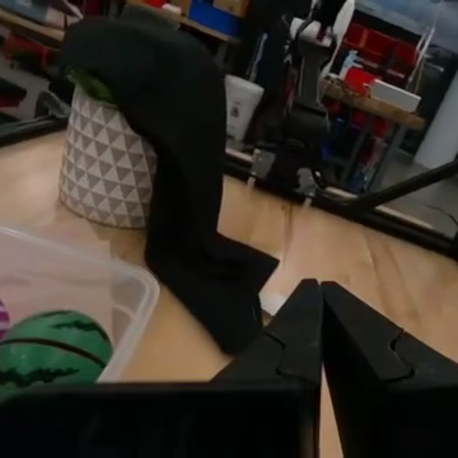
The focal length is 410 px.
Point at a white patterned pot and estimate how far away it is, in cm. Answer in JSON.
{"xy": [110, 166], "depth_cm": 42.5}
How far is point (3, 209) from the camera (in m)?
0.41
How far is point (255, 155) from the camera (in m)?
0.75
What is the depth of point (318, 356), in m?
0.07
